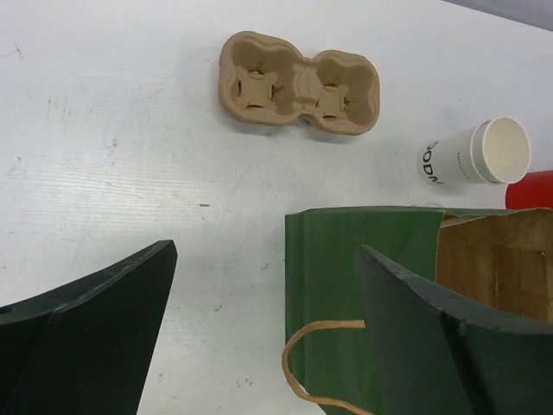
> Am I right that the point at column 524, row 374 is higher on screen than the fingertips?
no
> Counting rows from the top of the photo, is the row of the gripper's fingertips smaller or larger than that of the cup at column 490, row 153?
larger
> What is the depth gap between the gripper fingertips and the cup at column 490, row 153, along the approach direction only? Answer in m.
roughly 0.261 metres
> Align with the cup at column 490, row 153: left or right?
right
